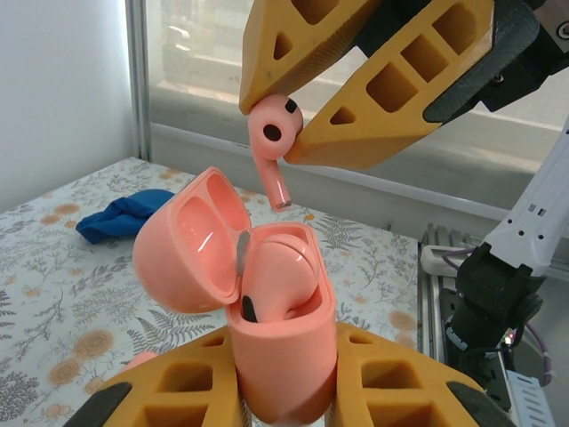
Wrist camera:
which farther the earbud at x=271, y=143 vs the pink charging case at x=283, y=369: the earbud
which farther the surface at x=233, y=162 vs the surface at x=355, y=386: the surface at x=233, y=162
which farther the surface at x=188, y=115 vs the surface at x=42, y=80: the surface at x=188, y=115
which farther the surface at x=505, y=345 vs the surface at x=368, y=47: the surface at x=505, y=345
